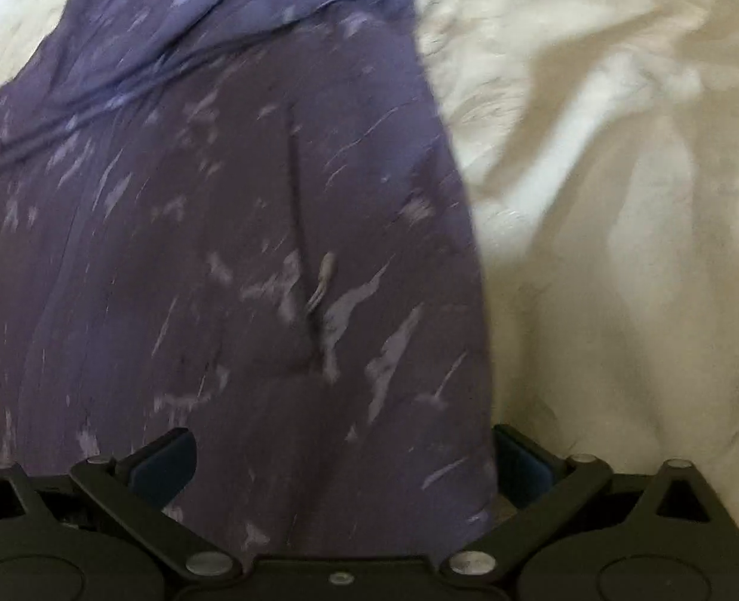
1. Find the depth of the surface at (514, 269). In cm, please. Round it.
Roughly 16 cm.
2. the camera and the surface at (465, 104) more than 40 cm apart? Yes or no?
no
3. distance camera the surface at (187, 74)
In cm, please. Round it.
24 cm.
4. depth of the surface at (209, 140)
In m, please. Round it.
Maybe 0.21 m.
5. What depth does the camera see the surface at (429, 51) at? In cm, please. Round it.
Around 20 cm.
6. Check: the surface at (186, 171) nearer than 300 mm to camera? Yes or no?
yes
